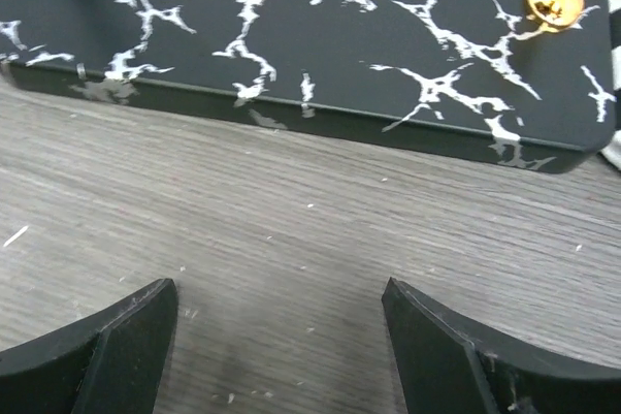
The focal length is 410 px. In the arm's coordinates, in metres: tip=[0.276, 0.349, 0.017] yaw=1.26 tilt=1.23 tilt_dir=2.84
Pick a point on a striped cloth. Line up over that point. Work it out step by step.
Striped cloth: at (613, 151)
Spot straight below the gripper: (279, 291)
Error right in the picture ≈ 0.135 m
Error up in the picture ≈ 0.055 m
Picture right, in the arm's axes = (cos(yaw), sin(yaw)) = (cos(1.26), sin(1.26)) = (0.306, 0.952)
Picture up, in the arm's axes = (-sin(yaw), cos(yaw)) = (-0.952, 0.306)
Move = error right · picture right + error up · picture up = 0.135 · (0.306, 0.952) + 0.055 · (-0.952, 0.306) = (-0.011, 0.145) m
Goal = tip + move = (0.276, 0.349) + (-0.011, 0.145) = (0.265, 0.494) m
Distance to move = √((-0.011)² + 0.145²) = 0.145 m
Lined up to begin with (within 0.02 m)? 0.145 ≥ 0.02, so no
